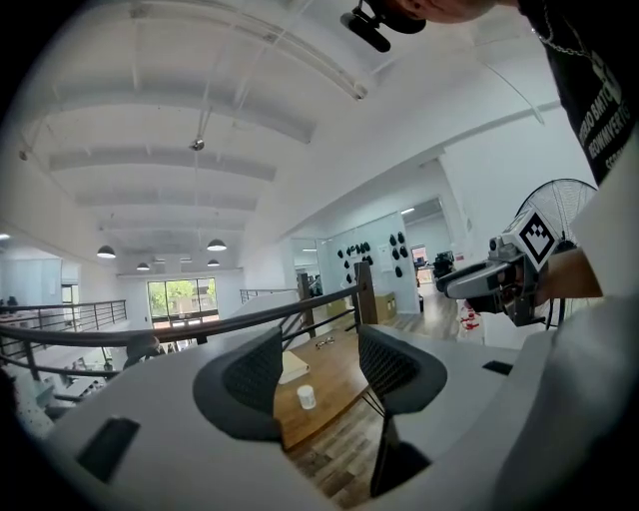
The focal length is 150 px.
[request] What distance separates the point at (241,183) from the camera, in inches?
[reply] 130.3 inches
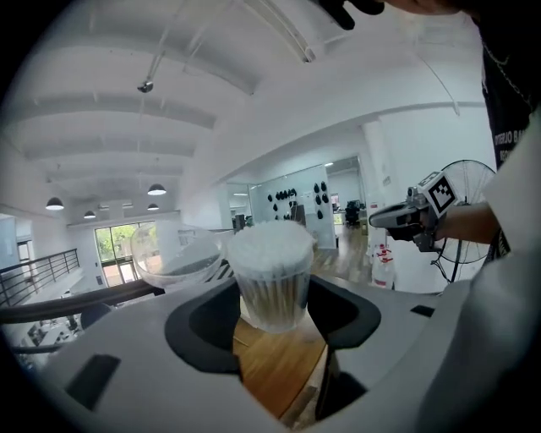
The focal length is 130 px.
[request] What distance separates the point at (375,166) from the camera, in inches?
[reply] 82.7 inches
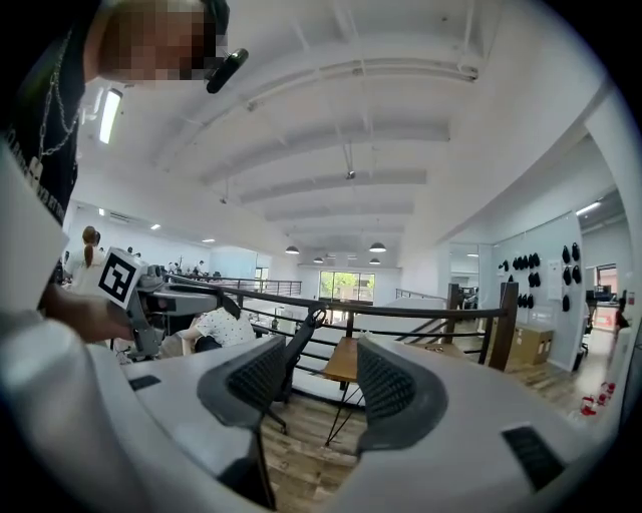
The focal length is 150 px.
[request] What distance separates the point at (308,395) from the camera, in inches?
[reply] 47.6 inches
